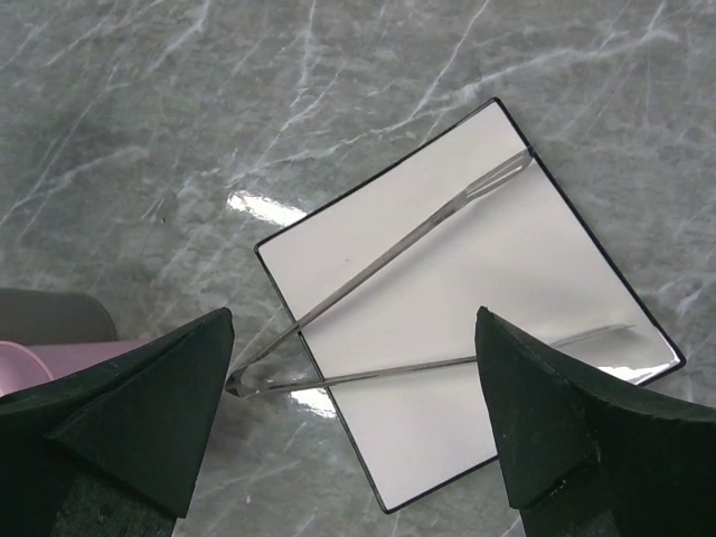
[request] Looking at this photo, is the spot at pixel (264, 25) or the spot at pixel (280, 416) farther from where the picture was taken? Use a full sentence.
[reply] Between the spot at pixel (264, 25) and the spot at pixel (280, 416), the object deeper in the scene is the spot at pixel (264, 25).
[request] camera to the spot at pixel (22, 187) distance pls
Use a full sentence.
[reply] The spot at pixel (22, 187) has a depth from the camera of 436 mm.
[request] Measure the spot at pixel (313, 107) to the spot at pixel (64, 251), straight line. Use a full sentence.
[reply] From the spot at pixel (313, 107) to the spot at pixel (64, 251) it is 273 mm.
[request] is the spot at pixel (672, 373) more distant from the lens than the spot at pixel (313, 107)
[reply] Nope
